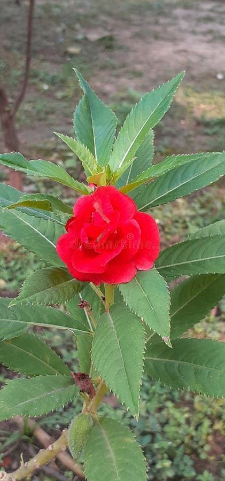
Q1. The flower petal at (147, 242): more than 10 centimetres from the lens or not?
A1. yes

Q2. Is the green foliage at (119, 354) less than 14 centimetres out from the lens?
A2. no

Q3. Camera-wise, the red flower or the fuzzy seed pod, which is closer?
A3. The red flower is closer to the camera.

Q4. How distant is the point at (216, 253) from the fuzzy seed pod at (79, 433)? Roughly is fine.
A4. Just about 11 centimetres.

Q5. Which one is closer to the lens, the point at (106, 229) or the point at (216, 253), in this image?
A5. The point at (106, 229) is nearer.

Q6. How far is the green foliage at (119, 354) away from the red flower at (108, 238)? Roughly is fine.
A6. Looks like 5 centimetres.

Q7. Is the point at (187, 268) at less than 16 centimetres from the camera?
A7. no

